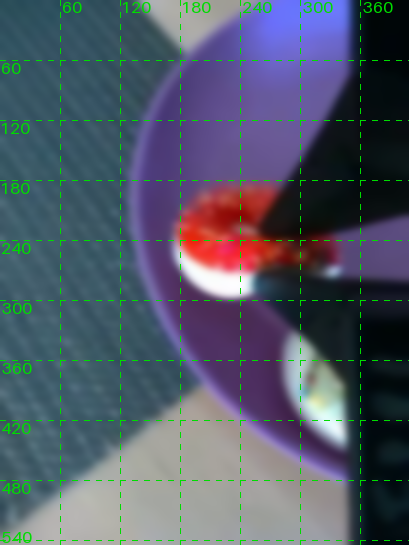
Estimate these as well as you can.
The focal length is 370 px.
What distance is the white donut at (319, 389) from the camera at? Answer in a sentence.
It's about 109 mm away.
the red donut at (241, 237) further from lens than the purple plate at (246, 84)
no
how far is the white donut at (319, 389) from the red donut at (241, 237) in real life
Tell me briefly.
About 51 mm, straight-line.
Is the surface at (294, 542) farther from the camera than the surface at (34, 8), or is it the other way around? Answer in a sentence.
The surface at (34, 8) is the more distant one.
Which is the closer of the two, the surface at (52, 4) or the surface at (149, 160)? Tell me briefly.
The surface at (149, 160), it seems.
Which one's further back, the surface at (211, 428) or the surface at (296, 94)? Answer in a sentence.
The surface at (296, 94) is further away.
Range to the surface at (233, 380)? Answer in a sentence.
It's 126 mm away.
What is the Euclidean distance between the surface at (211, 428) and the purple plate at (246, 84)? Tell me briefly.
About 150 mm, straight-line.
